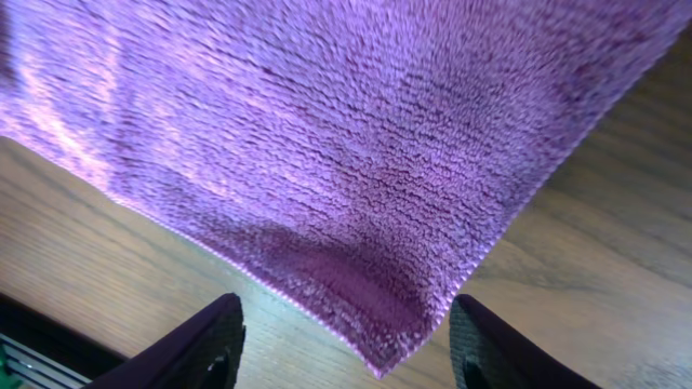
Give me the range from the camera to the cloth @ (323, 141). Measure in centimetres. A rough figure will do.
12 centimetres
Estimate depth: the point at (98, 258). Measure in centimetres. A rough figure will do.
20 centimetres
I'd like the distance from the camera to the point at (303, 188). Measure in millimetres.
129 millimetres
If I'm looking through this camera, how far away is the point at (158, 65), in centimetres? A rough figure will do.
13 centimetres
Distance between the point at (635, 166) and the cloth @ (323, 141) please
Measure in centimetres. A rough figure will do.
9 centimetres
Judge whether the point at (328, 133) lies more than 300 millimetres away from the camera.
No
